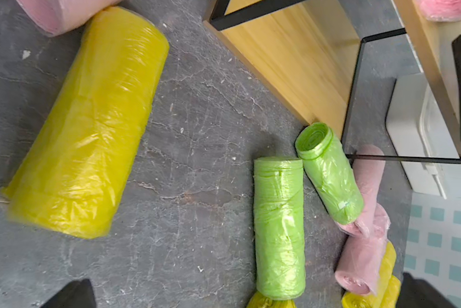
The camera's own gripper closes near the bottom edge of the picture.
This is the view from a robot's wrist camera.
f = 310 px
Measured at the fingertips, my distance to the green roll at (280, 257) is 23.8 centimetres.
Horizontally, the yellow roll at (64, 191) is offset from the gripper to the left.
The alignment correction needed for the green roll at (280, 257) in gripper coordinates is 3.9 centimetres to the right and 16.8 centimetres down.
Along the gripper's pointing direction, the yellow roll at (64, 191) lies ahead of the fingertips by 7.6 centimetres.
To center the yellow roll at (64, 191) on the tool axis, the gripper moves 9.7 centimetres to the left and 2.1 centimetres down.
